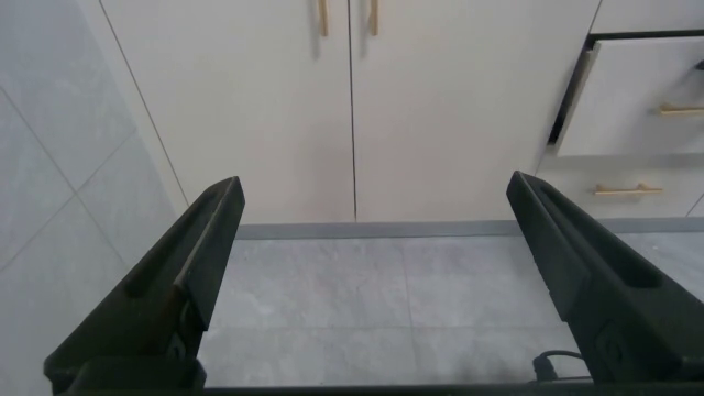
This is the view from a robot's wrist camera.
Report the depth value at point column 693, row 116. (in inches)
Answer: 28.4
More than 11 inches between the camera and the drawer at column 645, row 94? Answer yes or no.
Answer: Yes
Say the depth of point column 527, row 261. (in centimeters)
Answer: 94.0
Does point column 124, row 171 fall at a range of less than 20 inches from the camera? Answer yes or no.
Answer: No
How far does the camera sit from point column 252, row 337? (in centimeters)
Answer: 80.3
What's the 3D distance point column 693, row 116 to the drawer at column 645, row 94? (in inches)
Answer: 5.1
